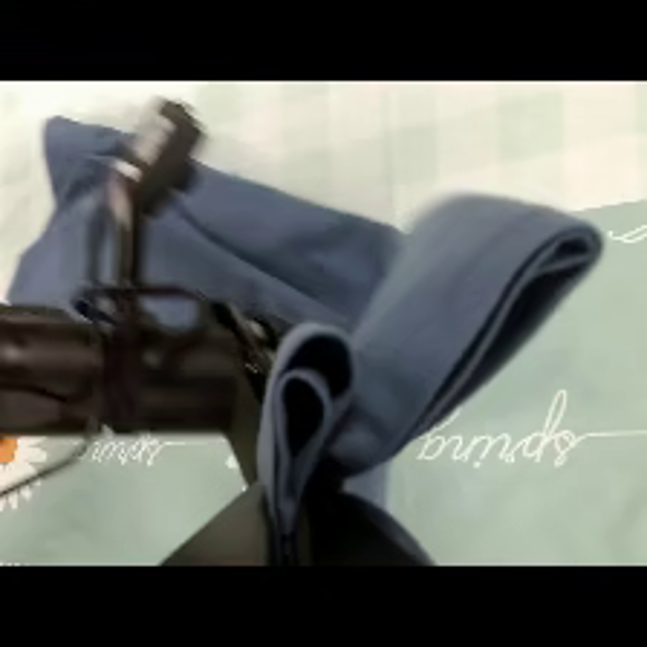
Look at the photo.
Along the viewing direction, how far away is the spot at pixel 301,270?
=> 18.7 inches.
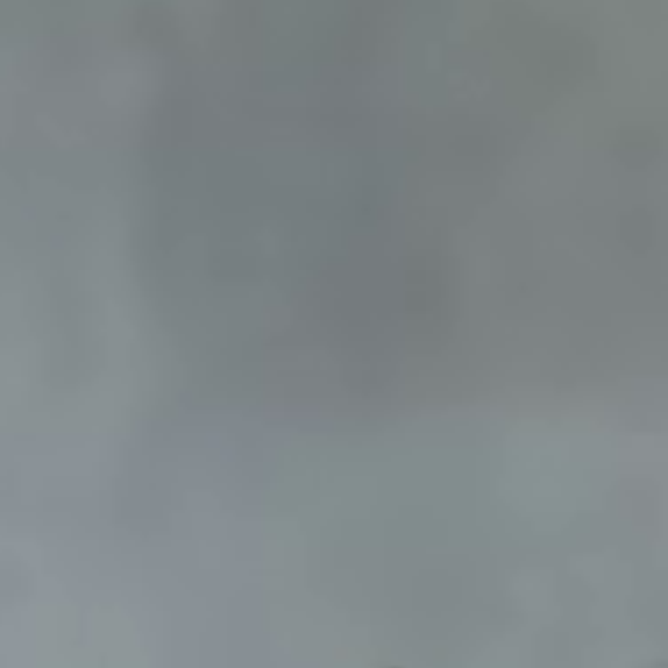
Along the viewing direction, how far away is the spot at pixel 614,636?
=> 9.7 inches.
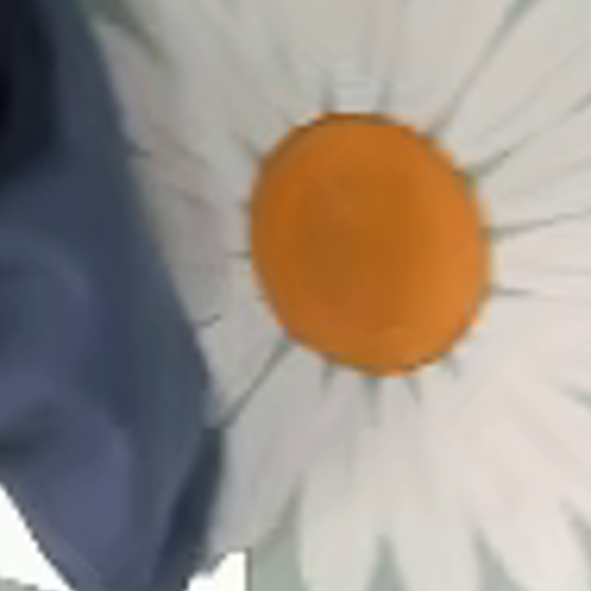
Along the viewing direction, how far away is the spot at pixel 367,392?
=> 8.8 inches.
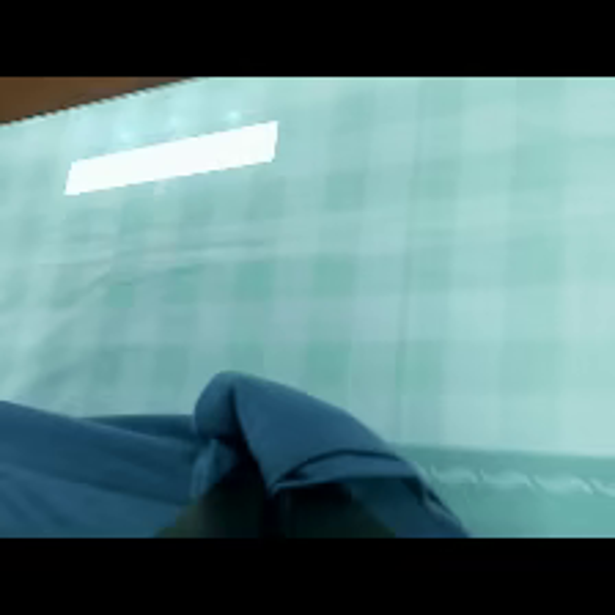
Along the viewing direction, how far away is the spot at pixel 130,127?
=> 27.6 inches.
